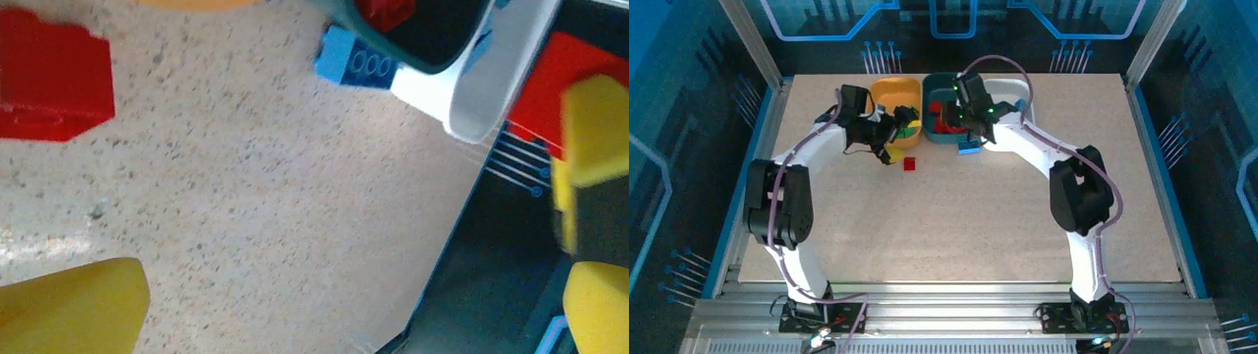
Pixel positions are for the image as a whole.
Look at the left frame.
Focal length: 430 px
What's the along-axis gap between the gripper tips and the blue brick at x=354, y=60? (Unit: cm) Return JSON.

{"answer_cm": 17.4}

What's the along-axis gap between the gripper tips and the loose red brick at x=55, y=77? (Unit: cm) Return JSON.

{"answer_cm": 5.3}

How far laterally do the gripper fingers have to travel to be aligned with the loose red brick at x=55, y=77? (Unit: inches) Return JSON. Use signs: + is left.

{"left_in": 3.7}

